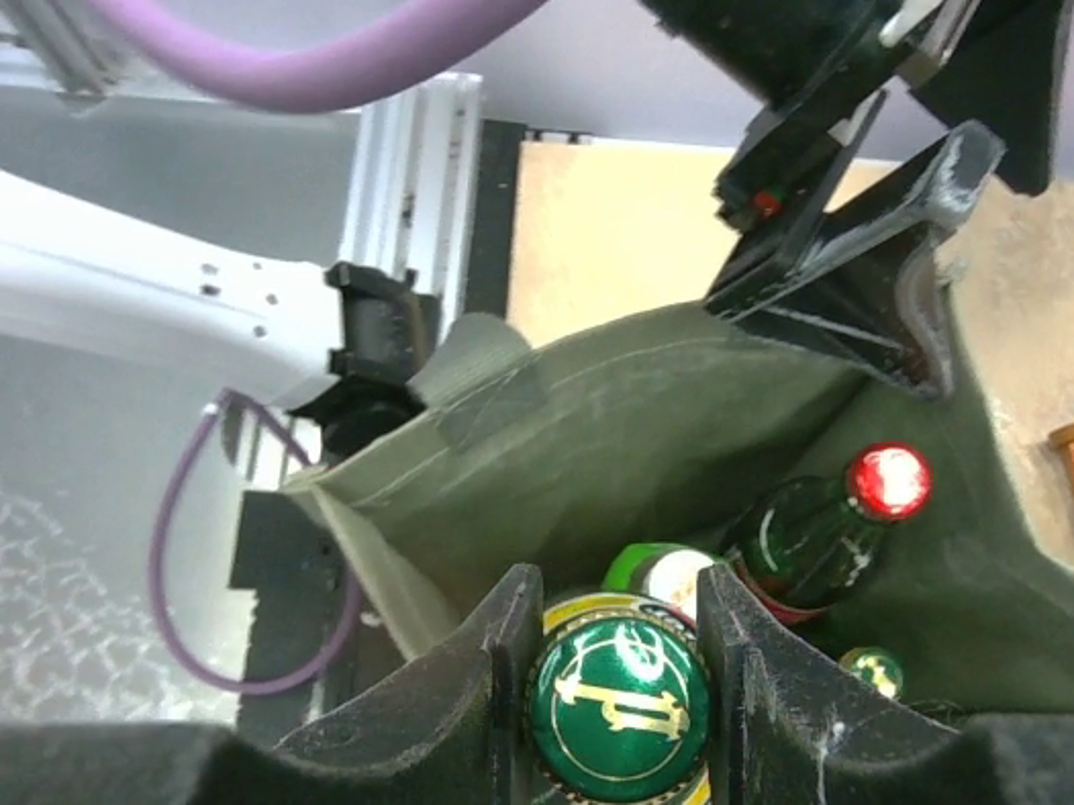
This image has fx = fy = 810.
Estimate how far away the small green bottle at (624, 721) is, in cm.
10.9
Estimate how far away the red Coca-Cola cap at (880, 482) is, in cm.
27.7
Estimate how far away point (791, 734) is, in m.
0.07
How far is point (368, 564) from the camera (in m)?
0.25
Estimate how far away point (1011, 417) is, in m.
0.59
